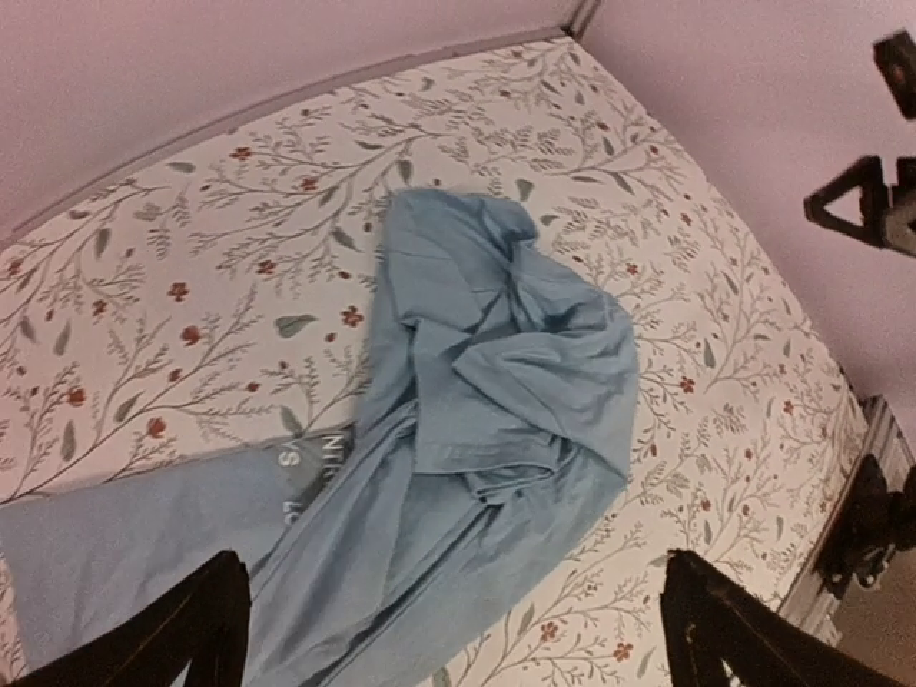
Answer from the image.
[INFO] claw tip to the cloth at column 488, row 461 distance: 237mm.
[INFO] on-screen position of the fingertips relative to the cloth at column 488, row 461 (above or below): Below.
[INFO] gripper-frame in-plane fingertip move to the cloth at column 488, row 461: 23mm to the right; 131mm down.
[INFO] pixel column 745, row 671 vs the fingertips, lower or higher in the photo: Lower.
